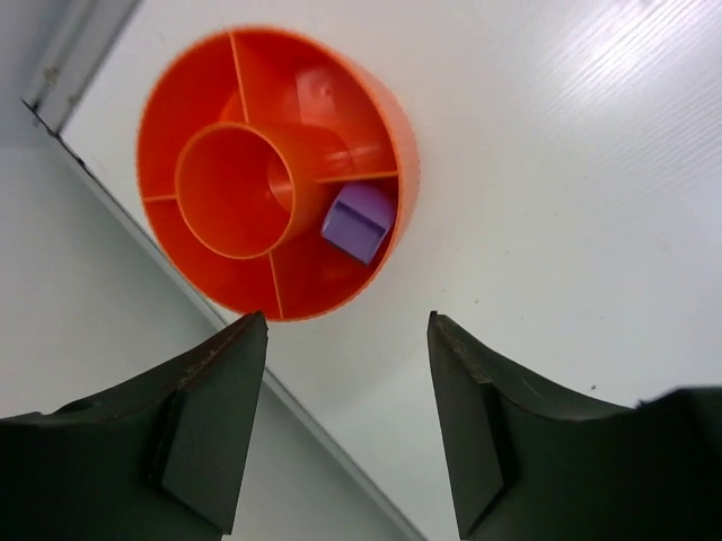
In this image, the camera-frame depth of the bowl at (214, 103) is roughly twenty-five centimetres.
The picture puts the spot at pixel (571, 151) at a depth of twenty-six centimetres.
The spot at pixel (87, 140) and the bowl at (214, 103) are eighteen centimetres apart.
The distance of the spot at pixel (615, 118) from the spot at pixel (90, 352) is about forty-one centimetres.
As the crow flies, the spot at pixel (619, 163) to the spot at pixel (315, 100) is nineteen centimetres.
